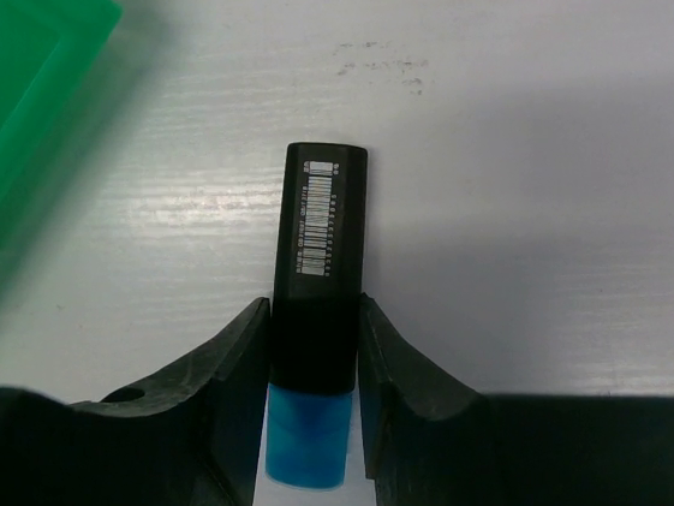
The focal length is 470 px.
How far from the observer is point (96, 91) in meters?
0.150

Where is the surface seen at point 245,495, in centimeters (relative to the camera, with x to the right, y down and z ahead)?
(-1.9, 5.0, 9.6)

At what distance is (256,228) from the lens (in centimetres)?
15.1

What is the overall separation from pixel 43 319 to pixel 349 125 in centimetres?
12.5

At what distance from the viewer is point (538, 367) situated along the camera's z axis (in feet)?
0.483

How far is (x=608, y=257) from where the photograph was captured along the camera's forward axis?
0.461ft

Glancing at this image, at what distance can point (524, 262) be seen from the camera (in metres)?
0.143

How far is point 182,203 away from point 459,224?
8.8cm

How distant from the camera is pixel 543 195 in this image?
0.460 feet

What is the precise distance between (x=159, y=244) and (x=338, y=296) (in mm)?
63

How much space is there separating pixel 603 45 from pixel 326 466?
14.9cm

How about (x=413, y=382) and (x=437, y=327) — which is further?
(x=437, y=327)

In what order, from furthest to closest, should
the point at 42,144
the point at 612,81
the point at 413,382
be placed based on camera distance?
the point at 42,144 > the point at 612,81 > the point at 413,382

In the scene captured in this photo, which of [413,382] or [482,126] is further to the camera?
[482,126]

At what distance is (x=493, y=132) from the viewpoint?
0.139 m

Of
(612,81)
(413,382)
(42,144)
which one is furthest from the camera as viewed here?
(42,144)

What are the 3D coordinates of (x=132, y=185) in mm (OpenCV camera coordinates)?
(-67, -22, 153)

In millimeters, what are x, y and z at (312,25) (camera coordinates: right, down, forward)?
(-7, -68, 140)

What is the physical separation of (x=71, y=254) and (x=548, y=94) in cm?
16.0

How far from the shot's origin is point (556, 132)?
0.451ft

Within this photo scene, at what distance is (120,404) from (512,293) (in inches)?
4.54

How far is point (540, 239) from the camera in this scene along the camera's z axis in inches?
5.59

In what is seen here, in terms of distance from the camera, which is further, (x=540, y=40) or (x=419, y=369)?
(x=540, y=40)
